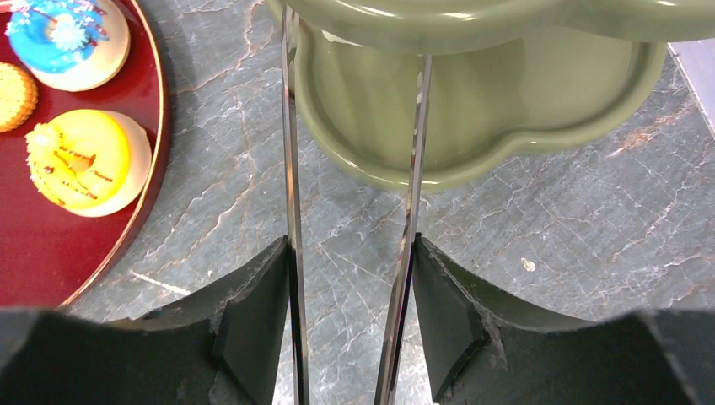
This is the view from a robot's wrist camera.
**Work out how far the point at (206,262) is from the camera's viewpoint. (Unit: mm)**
242 mm

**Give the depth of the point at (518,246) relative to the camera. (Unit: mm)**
237 mm

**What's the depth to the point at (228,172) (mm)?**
249 mm

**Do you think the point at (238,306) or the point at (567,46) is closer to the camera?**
the point at (238,306)

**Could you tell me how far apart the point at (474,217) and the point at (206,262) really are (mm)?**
180 mm

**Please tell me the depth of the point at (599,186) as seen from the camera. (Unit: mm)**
240 mm

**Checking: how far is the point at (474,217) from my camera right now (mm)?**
240 mm

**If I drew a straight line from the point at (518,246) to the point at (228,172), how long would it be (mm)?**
199 mm

